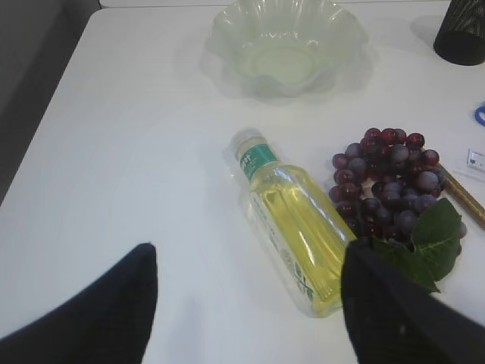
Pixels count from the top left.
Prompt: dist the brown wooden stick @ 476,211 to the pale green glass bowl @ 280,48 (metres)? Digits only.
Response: 0.353

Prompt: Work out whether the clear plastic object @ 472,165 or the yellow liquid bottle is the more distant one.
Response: clear plastic object

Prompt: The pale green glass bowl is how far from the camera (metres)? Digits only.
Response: 0.582

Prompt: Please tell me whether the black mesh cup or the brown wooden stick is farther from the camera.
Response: black mesh cup

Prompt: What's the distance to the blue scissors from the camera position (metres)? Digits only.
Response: 0.487

